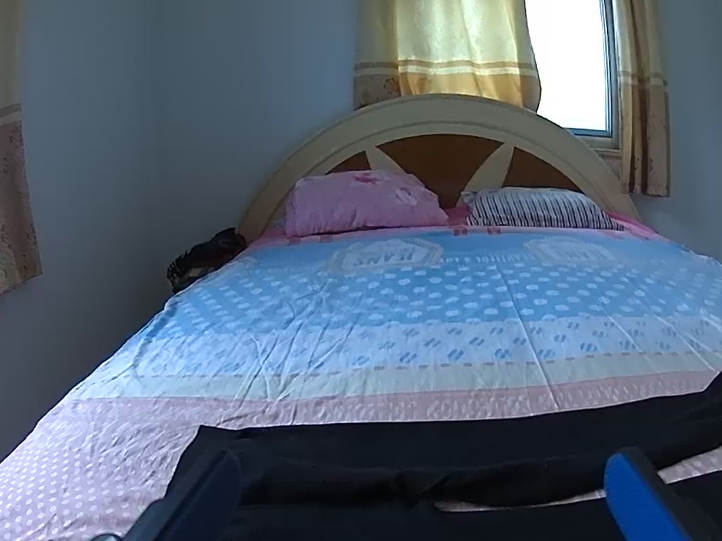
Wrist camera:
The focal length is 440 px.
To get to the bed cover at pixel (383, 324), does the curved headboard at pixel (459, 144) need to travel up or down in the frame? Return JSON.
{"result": "down"}
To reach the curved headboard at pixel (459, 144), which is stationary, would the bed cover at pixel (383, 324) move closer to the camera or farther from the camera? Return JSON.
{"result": "farther"}
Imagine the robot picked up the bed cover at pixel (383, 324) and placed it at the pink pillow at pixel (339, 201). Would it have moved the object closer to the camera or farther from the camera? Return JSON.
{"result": "farther"}
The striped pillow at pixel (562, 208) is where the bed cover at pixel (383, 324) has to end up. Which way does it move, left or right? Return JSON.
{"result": "right"}
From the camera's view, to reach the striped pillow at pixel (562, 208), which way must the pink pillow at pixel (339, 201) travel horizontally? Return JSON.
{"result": "right"}
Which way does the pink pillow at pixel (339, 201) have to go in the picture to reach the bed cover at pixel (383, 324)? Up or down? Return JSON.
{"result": "down"}
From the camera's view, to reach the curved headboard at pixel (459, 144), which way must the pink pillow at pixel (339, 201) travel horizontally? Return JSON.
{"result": "right"}
